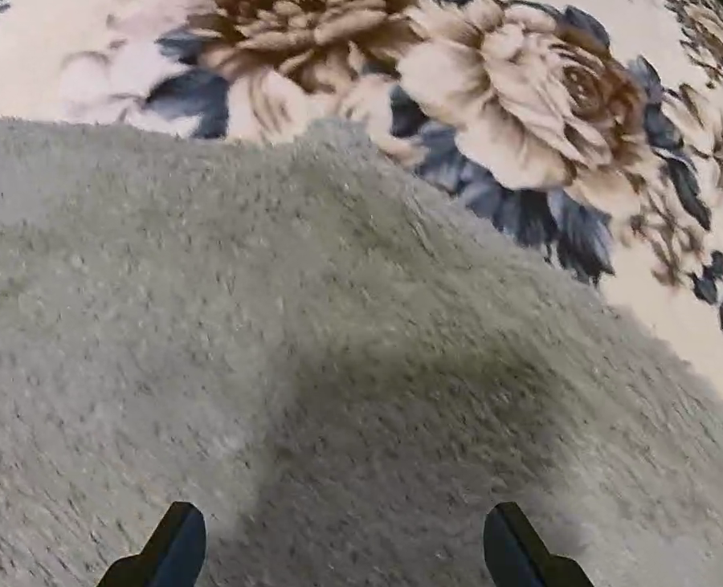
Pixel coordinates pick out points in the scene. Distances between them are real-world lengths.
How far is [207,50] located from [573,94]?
23.3 cm

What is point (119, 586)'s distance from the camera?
70 millimetres

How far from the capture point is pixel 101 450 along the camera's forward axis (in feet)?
0.52

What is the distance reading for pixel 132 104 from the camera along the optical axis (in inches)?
9.72

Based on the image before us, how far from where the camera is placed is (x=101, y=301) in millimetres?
178

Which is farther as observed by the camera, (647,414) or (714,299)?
(714,299)

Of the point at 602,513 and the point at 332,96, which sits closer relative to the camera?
the point at 602,513

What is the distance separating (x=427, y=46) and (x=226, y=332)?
225mm

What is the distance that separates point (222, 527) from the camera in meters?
0.15

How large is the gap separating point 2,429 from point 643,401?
27.4 cm

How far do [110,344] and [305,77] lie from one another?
7.19 inches

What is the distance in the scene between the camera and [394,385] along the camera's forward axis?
7.17 inches

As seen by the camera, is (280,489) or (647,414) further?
(647,414)

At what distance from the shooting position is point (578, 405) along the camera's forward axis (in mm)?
190

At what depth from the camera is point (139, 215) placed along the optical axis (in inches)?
7.65

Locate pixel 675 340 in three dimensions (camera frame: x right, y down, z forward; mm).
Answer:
(182, 19, 245)

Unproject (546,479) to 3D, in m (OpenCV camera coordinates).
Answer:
(0.075, 0.071, 0.176)

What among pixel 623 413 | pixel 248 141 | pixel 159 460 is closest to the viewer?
pixel 159 460

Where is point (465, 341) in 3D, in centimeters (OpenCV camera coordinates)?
(4.1, 1.8, 19.2)

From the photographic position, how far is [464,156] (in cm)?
26.0

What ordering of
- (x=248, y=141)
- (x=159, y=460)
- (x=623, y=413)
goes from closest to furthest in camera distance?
(x=159, y=460)
(x=623, y=413)
(x=248, y=141)

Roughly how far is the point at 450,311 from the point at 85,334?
14.5 cm

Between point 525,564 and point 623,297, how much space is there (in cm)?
20.6
